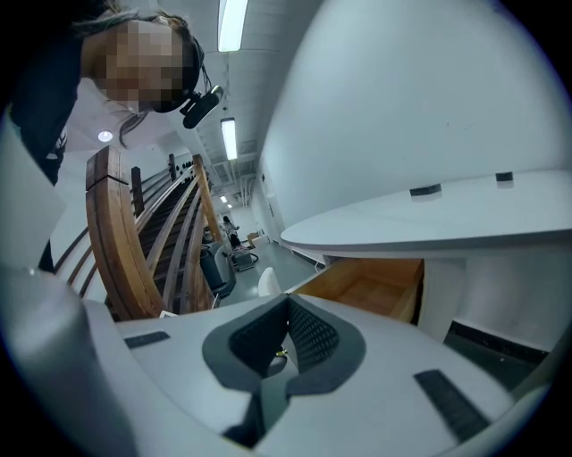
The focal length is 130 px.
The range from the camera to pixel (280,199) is 2.440m.
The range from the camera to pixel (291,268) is 1.999m.
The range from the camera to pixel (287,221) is 2.451m.
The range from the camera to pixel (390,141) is 0.505m.
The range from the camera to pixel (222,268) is 1.706m.
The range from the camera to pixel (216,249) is 1.710m.
